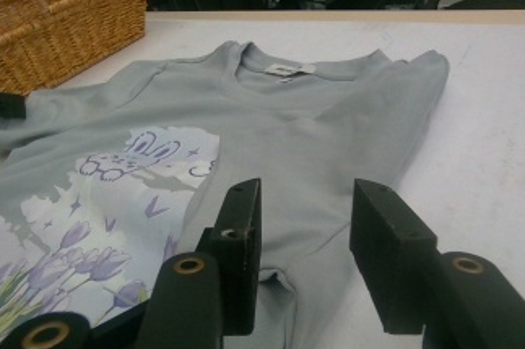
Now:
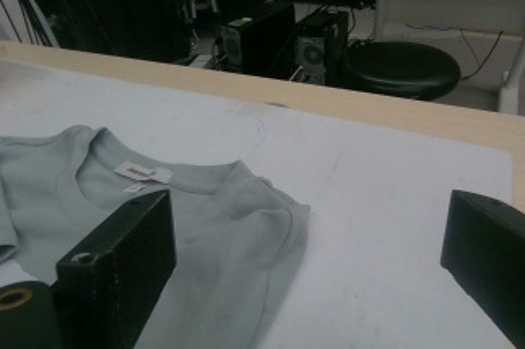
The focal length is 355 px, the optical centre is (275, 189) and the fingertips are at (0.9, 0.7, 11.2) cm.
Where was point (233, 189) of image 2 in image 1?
[373, 70]
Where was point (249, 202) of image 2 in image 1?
[390, 76]
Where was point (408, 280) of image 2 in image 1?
out of view
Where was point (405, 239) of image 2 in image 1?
out of view
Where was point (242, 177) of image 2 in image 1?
[381, 61]
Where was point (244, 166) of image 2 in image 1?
[382, 53]
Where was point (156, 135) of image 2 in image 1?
[293, 48]
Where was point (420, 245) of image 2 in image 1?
out of view
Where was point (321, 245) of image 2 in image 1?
[462, 104]
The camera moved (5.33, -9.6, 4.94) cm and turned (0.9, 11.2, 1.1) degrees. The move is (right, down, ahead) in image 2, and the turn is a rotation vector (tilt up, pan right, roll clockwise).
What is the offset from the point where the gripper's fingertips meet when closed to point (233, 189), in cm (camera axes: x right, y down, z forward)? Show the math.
Same point in image 1: (373, 70)
Lens distortion: small
With the camera's turn undone = (373, 70) rotated by (-0.9, -11.2, -1.1) degrees = (299, 79)
Disparity in y = 79 - 189 = -110 px
Pixels from centre = 79 - 189 = -110 px
Depth = (focal length · move down - pixels from centre · move ahead) / disparity = (355 · (-9.6) - (-110) · 4.94) / (-110) = (-3408 - (-543.4)) / (-110) = -2864.6 / (-110) = 26.0 cm
Right of the camera = (x - centre x) · depth / focal length = (233 - 275) · 26.0 / 355 = -3.1 cm
Down from the camera = (y - centre y) · depth / focal length = (189 - 189) · 26.0 / 355 = 0.0 cm
From the fingertips = (right, down, depth) - fingertips = (-3.1, 0.0, 26.0) - (0.9, 0.7, 11.2) = (-4.0, -0.7, 14.8) cm
Between the fingers? no
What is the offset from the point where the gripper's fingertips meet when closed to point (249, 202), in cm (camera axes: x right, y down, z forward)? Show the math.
Same point in image 1: (390, 76)
Lens distortion: small
With the camera's turn undone = (390, 76) rotated by (-0.9, -11.2, -1.1) degrees = (315, 85)
Disparity in y = 85 - 202 = -117 px
Pixels from centre = 85 - 189 = -104 px
Depth = (focal length · move down - pixels from centre · move ahead) / disparity = (355 · (-9.6) - (-104) · 4.94) / (-117) = (-3408 - (-513.76)) / (-117) = -2894.24 / (-117) = 24.7 cm
Right of the camera = (x - centre x) · depth / focal length = (249 - 275) · 24.7 / 355 = -1.8 cm
Down from the camera = (y - centre y) · depth / focal length = (202 - 189) · 24.7 / 355 = 0.9 cm
From the fingertips = (right, down, depth) - fingertips = (-1.8, 0.9, 24.7) - (0.9, 0.7, 11.2) = (-2.7, 0.2, 13.5) cm
Between the fingers? no
